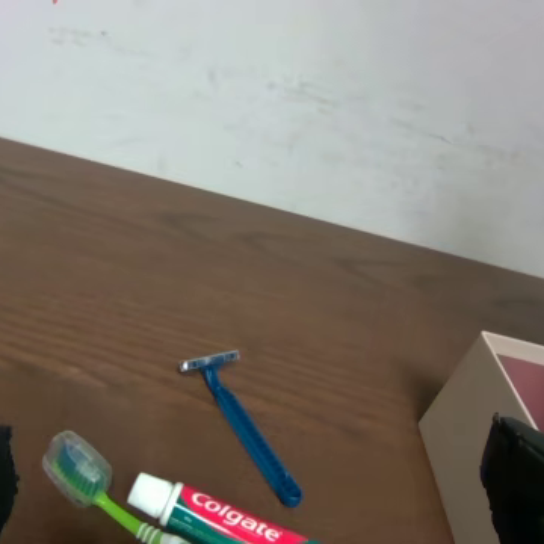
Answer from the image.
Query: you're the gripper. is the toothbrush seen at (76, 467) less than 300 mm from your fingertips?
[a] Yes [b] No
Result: a
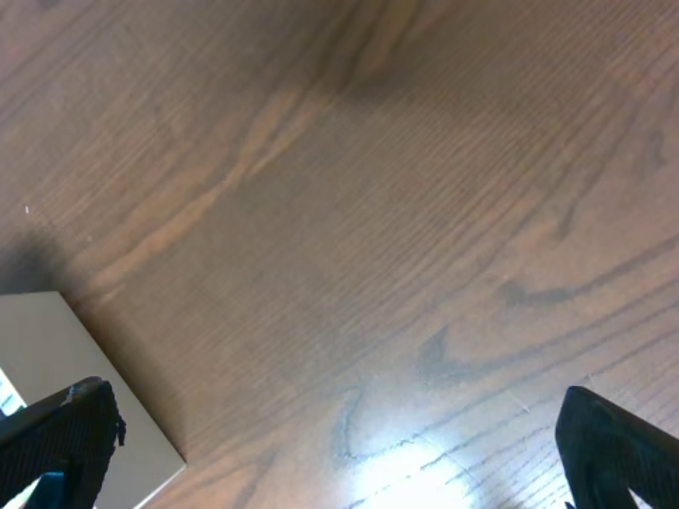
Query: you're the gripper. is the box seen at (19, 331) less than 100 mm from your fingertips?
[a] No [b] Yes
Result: a
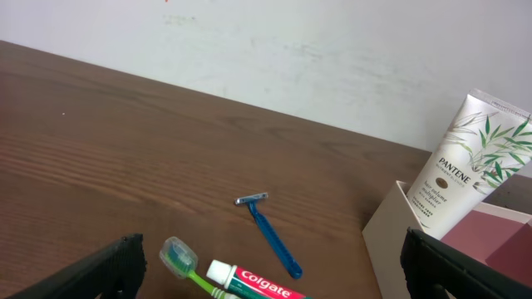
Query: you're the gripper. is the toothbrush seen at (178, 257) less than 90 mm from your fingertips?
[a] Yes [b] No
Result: b
